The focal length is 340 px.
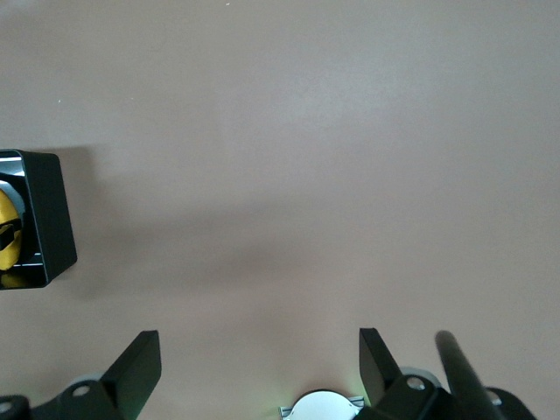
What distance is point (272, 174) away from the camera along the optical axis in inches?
25.31

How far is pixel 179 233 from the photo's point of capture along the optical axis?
0.672 m

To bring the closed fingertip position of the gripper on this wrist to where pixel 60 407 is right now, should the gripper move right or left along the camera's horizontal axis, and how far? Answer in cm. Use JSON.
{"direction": "left", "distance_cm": 5.3}

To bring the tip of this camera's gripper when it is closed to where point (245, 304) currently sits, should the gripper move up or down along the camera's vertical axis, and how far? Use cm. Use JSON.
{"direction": "down", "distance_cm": 13.3}

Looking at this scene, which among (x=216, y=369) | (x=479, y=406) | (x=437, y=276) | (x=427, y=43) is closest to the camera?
(x=479, y=406)

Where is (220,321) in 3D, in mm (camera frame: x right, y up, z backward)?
(-128, -230, -706)

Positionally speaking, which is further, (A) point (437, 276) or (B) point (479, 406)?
(A) point (437, 276)

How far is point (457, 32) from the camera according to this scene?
0.584 metres

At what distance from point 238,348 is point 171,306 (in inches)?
6.54

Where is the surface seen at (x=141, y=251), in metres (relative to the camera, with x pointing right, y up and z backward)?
(-0.285, -0.081, -0.682)

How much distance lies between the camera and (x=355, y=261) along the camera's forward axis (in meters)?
0.670

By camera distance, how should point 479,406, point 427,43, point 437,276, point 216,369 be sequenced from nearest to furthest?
point 479,406 < point 427,43 < point 437,276 < point 216,369

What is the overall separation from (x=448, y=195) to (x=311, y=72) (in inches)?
13.57

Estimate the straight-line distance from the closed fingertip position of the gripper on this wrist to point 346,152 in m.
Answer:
0.513

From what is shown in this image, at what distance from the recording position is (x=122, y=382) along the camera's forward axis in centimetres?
11.5

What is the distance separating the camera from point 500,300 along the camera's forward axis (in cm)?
67.6

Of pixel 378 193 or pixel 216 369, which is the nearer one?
pixel 378 193

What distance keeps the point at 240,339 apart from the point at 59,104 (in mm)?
581

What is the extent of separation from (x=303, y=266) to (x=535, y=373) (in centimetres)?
54.0

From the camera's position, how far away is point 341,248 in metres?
0.666

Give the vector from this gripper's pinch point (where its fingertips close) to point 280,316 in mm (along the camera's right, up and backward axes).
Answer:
(7, -157, -535)

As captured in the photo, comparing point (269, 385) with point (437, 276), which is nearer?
point (437, 276)

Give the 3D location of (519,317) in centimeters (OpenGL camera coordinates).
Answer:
(48.2, -21.5, -68.1)

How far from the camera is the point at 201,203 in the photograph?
0.659 metres

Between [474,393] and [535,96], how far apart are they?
27.11 inches

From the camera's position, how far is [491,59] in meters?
0.591

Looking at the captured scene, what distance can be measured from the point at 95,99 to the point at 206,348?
544mm
